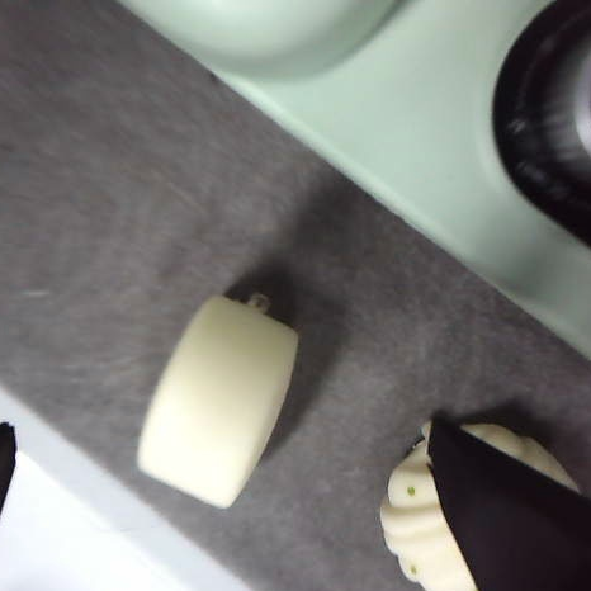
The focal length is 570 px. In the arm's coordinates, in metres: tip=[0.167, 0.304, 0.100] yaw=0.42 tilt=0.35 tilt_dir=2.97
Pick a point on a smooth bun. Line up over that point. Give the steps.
Smooth bun: at (221, 398)
Going straight down, the gripper lands at: (265, 382)
Error right in the picture ≈ -0.012 m
Error up in the picture ≈ -0.005 m
Picture right, in the arm's axes = (cos(yaw), sin(yaw)) = (cos(0.42), sin(0.42)) = (0.913, 0.408)
Picture up, in the arm's axes = (-sin(yaw), cos(yaw)) = (-0.408, 0.913)
Move = error right · picture right + error up · picture up = -0.012 · (0.913, 0.408) + (-0.005) · (-0.408, 0.913) = (-0.009, -0.009) m
Goal = tip + move = (0.167, 0.304) + (-0.009, -0.009) = (0.158, 0.295) m
Length of the move = √((-0.009)² + (-0.009)²) = 0.013 m
Already lined up (within 0.02 m)? 0.013 < 0.02, so yes
